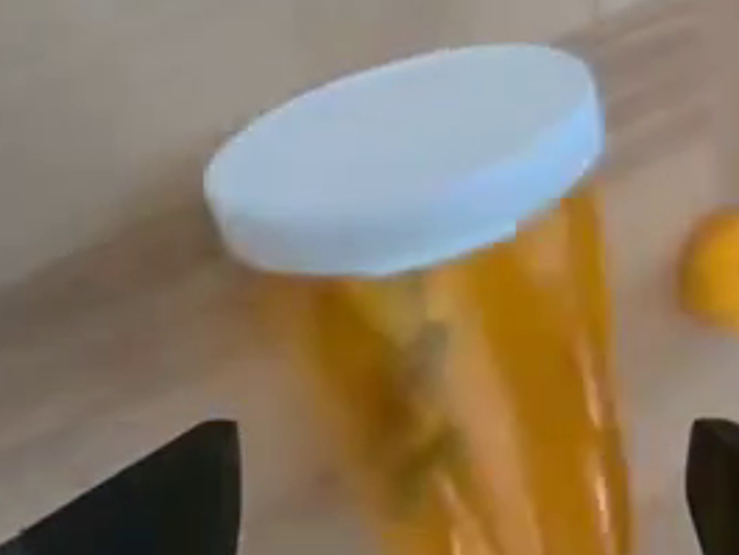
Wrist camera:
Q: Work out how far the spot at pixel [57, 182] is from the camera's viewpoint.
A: 11.0 cm
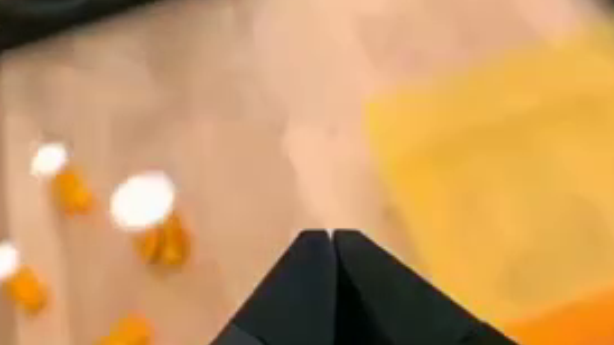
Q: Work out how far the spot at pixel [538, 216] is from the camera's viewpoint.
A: 52.4 cm
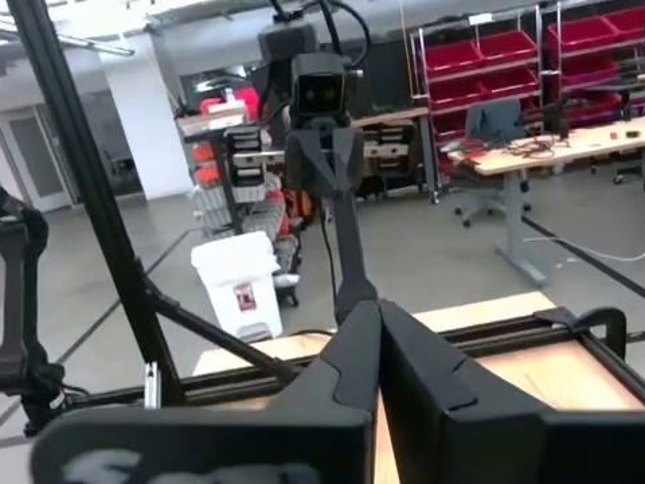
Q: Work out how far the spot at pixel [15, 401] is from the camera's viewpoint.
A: 246.8 cm
